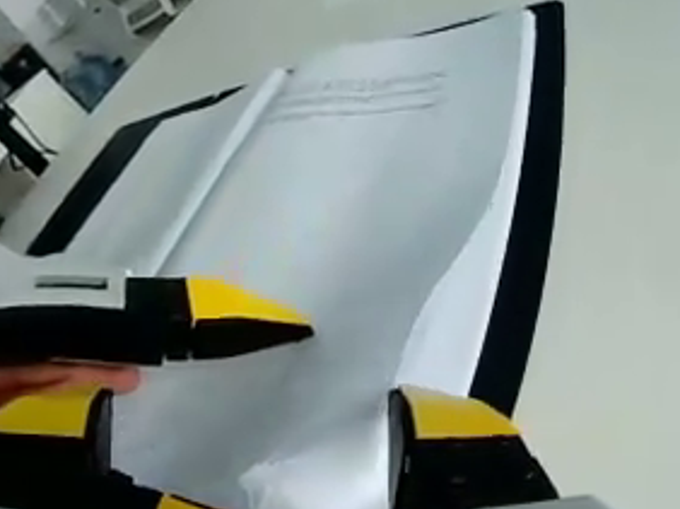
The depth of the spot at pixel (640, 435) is 11.8 cm.
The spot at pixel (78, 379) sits 18.0 cm from the camera.
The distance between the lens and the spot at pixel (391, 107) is 26.1 cm.
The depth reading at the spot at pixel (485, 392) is 15.2 cm.
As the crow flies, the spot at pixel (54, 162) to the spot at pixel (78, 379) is 57.7 cm.
